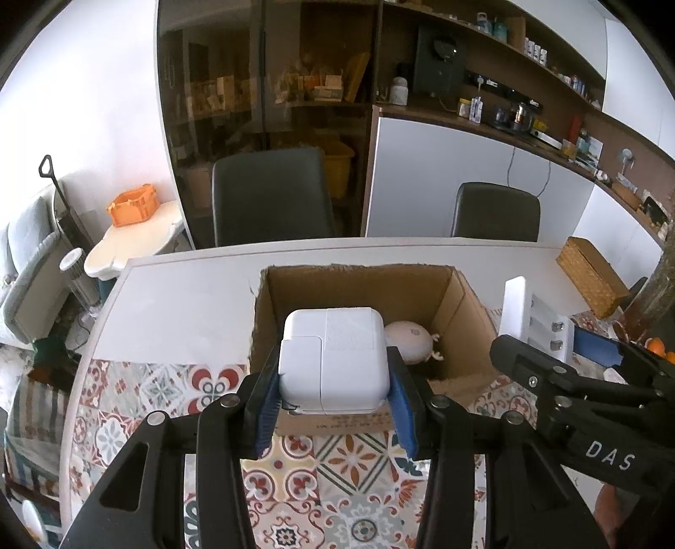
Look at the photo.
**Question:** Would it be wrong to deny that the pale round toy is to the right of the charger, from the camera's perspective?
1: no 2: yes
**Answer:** 1

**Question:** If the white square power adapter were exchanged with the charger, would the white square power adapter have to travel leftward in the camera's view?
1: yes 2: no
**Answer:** 2

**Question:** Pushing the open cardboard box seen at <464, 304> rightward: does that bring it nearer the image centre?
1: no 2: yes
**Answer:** 1

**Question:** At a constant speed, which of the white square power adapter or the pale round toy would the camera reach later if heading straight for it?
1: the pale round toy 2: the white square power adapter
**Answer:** 1

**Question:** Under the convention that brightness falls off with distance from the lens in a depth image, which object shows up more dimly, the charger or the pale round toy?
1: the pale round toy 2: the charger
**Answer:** 1

